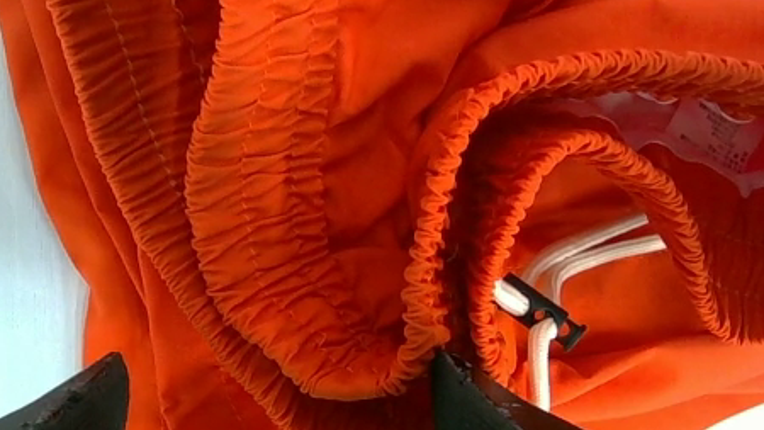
is the white drawstring at x=578, y=254 on the gripper's right side yes
In this image, how far are the gripper's fingertips from the orange shorts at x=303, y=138? No need to be exact. The gap from the gripper tips to the orange shorts is around 5 cm.
Along the gripper's axis, how far is the white drawstring at x=578, y=254 ahead of the jaws? No need to be exact. Projected onto the approach axis, the distance from the fingertips to the white drawstring at x=578, y=254 comes to 4 cm.
